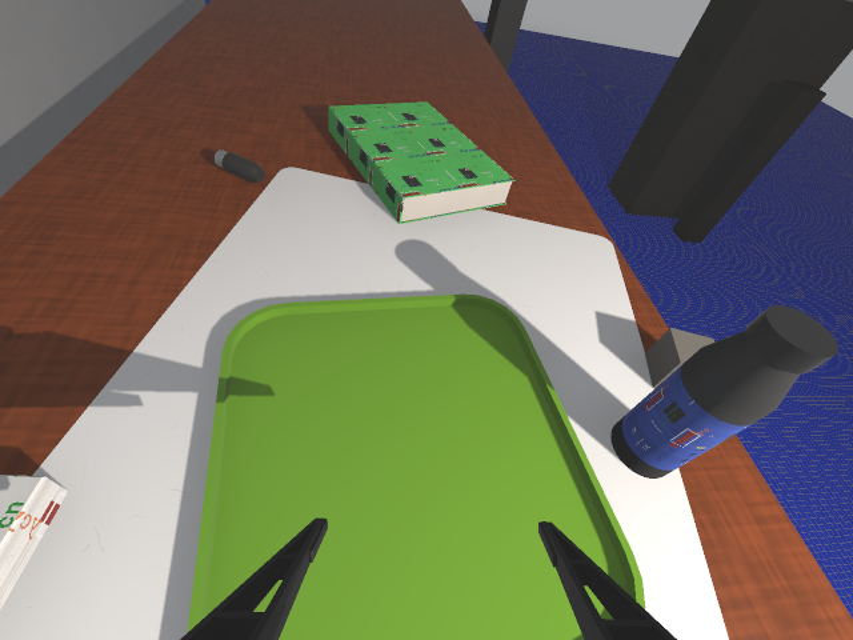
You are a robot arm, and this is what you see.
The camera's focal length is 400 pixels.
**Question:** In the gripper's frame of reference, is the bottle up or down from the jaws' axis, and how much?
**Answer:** 3.3 centimeters up

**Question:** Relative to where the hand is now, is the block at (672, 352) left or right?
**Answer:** right

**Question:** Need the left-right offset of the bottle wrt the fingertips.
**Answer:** 14.2 centimeters right

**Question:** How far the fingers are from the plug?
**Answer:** roughly 38.1 centimeters

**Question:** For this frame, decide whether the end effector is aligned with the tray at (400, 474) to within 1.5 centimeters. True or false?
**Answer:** false

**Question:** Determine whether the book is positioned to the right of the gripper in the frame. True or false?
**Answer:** false

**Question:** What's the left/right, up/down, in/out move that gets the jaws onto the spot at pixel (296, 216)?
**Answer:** 13.0 centimeters left, 15.3 centimeters up, 24.6 centimeters forward

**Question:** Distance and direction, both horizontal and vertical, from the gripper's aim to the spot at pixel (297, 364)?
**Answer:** 9.1 centimeters left, 3.3 centimeters up

